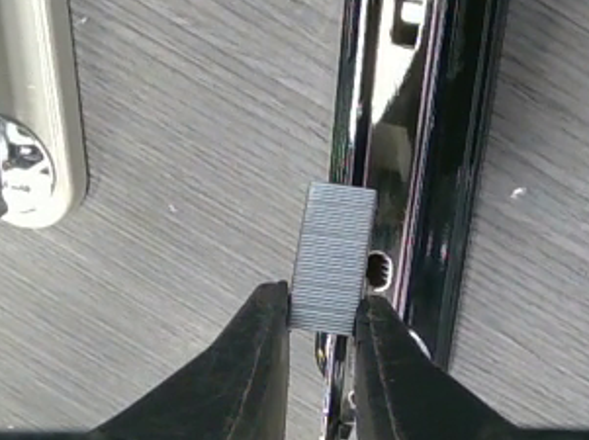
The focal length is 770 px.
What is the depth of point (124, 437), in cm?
7.7
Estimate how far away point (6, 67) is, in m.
0.190
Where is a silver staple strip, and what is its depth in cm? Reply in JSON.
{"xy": [325, 292], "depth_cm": 13.5}
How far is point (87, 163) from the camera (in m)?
0.209
